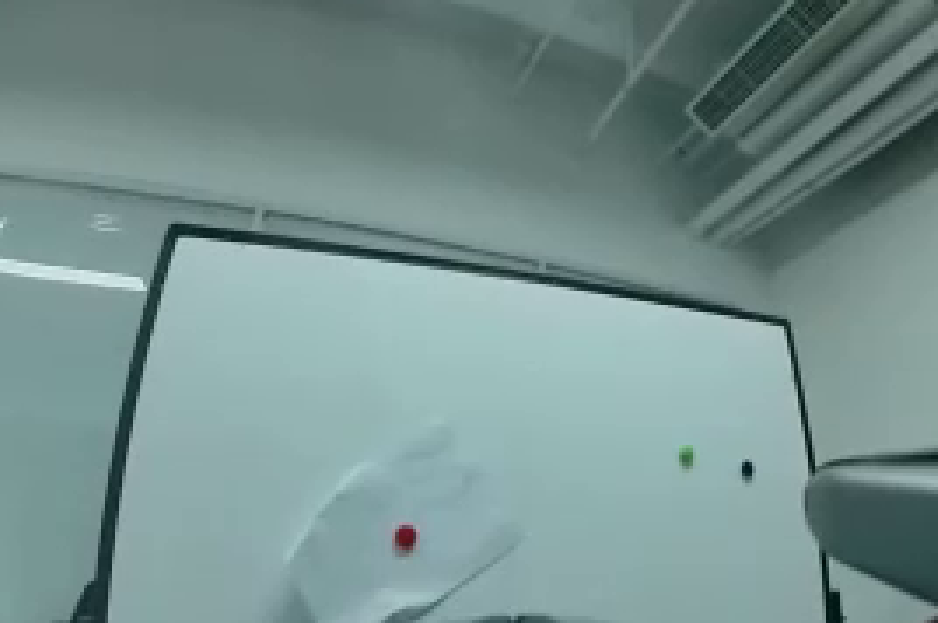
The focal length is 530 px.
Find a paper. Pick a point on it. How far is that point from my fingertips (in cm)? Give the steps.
Where the fingertips would meet: pixel (544, 605), depth ≈ 11.0 cm
Paper: pixel (351, 568), depth ≈ 63.2 cm
Ahead = object depth - fingertip depth = 63.2 - 11.0 = 52.2 cm
Right of the fingertips ≈ -20.7 cm
Down from the fingertips ≈ 20.9 cm
Distance = √(ahead² + right² + down²) = √(52.2² + (-20.7)² + 20.9²) = 59.9 cm
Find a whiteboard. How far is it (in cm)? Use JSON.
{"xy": [288, 365], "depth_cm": 69.7}
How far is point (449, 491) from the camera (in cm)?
71.2
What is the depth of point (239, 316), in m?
0.698
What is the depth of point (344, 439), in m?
0.688
